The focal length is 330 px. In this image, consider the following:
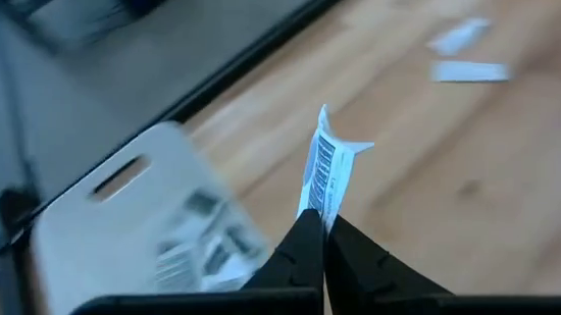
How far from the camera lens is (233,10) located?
2.119 metres

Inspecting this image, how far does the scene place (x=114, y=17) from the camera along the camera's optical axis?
2.474 m

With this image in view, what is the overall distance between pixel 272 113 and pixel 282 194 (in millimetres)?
100

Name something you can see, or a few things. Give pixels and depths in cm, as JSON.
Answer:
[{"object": "barcode-printed packet", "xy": [325, 170], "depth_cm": 10.2}]

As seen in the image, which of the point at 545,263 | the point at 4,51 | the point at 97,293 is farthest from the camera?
the point at 4,51

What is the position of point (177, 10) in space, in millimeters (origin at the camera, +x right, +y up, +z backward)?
(-699, 1004, -2315)

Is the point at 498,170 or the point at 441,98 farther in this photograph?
the point at 441,98

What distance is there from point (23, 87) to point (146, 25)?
3.176ft

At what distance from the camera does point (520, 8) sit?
33.5cm

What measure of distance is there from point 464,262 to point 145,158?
27.3cm

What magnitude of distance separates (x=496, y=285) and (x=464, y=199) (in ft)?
0.219

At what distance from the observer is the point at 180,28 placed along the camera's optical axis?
219.9 centimetres

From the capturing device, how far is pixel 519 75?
29.5 cm

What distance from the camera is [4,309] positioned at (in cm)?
32.2

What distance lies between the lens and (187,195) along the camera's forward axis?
334mm

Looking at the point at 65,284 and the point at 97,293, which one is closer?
the point at 65,284

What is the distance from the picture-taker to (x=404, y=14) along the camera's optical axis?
38.3 cm

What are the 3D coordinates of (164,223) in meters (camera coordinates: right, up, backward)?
(-0.112, -0.065, -0.324)
